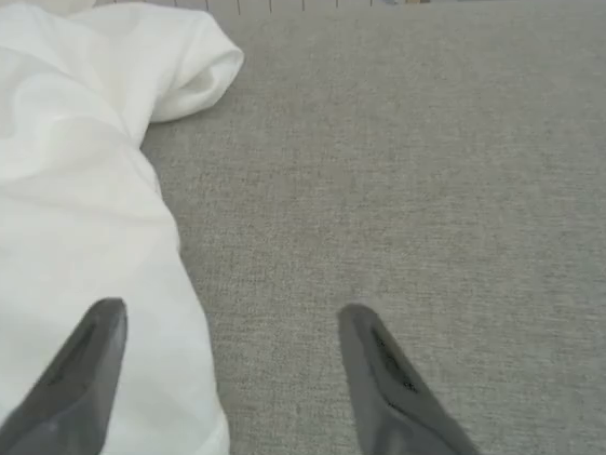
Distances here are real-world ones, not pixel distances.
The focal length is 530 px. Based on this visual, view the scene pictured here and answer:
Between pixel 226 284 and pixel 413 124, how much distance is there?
116 mm

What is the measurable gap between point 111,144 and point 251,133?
0.074 m

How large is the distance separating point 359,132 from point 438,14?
117 mm

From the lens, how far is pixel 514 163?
23.7cm

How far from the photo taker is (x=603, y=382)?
0.178 metres

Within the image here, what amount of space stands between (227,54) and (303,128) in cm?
4.9

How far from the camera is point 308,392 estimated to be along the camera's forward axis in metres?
0.170

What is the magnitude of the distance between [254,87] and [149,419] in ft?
0.609

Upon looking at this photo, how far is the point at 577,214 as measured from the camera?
0.722ft

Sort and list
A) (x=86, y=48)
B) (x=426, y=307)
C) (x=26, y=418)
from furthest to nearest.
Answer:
(x=86, y=48) > (x=426, y=307) > (x=26, y=418)

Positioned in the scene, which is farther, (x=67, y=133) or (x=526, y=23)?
(x=526, y=23)

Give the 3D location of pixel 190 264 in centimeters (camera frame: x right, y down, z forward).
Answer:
(-4.3, 1.4, 20.0)

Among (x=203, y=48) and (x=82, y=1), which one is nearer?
(x=203, y=48)

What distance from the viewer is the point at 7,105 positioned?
188 mm

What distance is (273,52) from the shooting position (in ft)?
0.969

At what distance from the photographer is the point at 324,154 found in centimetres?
23.9

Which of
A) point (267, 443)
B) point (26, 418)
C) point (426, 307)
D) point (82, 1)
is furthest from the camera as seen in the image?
point (82, 1)

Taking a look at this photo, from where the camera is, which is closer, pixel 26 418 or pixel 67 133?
pixel 26 418

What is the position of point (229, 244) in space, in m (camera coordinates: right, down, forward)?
(-0.028, 0.007, 0.207)

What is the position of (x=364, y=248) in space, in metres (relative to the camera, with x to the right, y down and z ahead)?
(0.023, 0.008, 0.206)

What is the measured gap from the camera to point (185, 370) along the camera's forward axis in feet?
0.472

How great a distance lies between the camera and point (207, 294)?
192 mm

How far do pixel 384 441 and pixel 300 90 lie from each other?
0.213m
